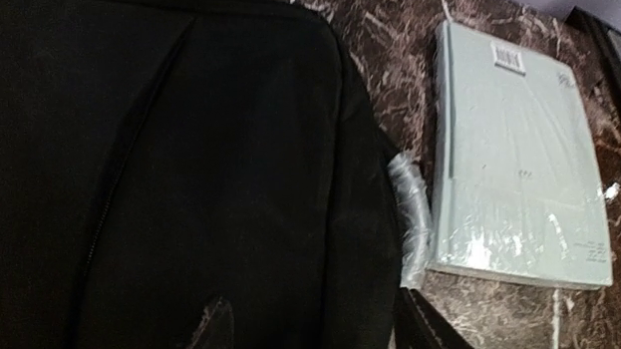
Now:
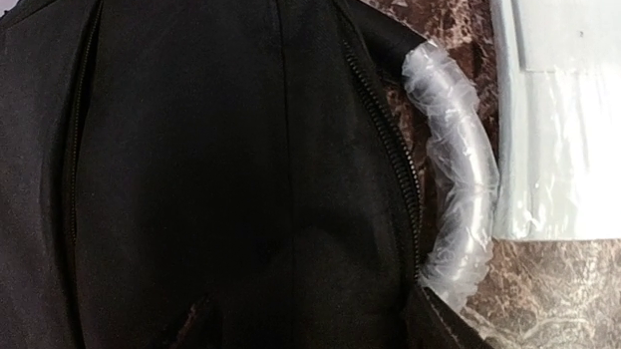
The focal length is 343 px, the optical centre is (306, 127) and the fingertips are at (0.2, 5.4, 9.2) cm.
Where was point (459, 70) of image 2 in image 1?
[418, 170]
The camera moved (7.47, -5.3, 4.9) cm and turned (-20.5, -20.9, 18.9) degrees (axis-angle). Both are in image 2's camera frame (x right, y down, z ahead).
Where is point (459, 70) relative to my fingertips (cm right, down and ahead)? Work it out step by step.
Match in image 1: (418, 170)
Lens distortion: noticeable, but triangulation still works here
With the camera's turn undone = (418, 170) rotated by (20.5, 20.9, -18.9) degrees = (580, -34)
Shift in x = 580 − 459 = 121 px
Pixels from centre = 580 − 306 = 274 px
Depth = (focal length × move right − pixels from centre × move ahead) ÷ shift = (343 × 7.47 − 274 × 4.9) ÷ 121 = (2562.21 − 1342.6) ÷ 121 = 1219.61 ÷ 121 = 10.1 cm
Right of the camera ≈ 4.9 cm
Down from the camera ≈ -1.8 cm
From the fingertips = (right, down, depth) − fingertips = (4.9, -1.8, 10.1) − (0.2, 5.4, 9.2) = (4.7, -7.2, 0.9) cm
Between the fingers? no
